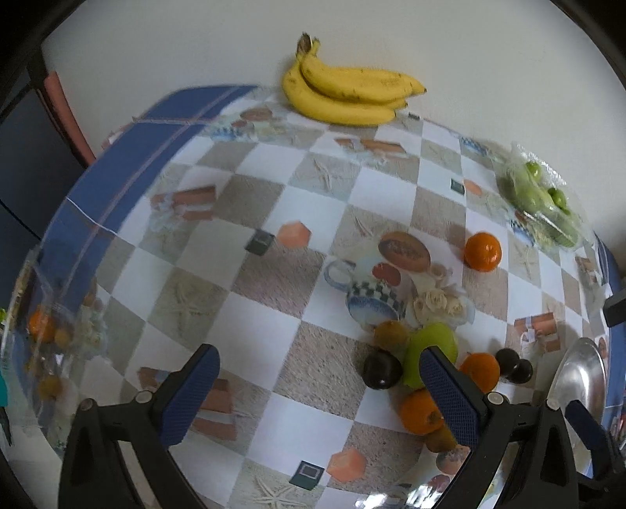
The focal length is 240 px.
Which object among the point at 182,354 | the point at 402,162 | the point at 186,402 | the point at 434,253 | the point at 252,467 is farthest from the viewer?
the point at 402,162

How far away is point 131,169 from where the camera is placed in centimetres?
26.4

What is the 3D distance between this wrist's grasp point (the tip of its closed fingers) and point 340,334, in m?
0.06

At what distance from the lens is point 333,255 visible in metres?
0.21

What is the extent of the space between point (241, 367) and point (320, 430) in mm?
79

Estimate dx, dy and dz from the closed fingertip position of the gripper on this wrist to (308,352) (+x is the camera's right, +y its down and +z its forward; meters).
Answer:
(-0.007, 0.025, 0.050)

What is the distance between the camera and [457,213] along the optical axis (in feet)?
0.78

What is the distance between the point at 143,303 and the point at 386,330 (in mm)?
221

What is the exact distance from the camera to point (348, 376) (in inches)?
6.84

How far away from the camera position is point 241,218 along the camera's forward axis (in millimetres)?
225

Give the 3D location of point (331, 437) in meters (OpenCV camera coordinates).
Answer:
(0.011, 0.123, 0.153)

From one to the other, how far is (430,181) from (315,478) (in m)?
0.33

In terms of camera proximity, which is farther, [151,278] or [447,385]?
[151,278]

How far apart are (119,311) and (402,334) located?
0.27m

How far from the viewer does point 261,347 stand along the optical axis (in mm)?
180

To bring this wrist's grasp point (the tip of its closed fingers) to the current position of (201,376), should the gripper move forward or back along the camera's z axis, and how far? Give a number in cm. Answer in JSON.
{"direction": "back", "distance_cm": 4.5}

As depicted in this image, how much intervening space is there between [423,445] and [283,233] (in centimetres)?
22.7

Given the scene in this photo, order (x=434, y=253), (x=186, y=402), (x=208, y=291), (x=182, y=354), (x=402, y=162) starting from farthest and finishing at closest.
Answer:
(x=402, y=162)
(x=434, y=253)
(x=208, y=291)
(x=182, y=354)
(x=186, y=402)

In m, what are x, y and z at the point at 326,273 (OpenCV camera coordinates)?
(0.008, -0.002, 0.206)

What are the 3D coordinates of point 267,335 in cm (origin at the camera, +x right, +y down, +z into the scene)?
(-3.9, 4.8, 18.4)

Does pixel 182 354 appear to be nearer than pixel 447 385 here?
No

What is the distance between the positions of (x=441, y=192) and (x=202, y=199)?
0.903 feet

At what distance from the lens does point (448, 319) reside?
192 millimetres

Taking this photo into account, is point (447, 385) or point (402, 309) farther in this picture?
point (402, 309)

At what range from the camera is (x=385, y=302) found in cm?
19.7

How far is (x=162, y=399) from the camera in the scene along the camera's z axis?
0.06 m

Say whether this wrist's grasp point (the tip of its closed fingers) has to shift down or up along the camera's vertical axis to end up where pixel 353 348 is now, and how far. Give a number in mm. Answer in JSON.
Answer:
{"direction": "down", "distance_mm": 22}
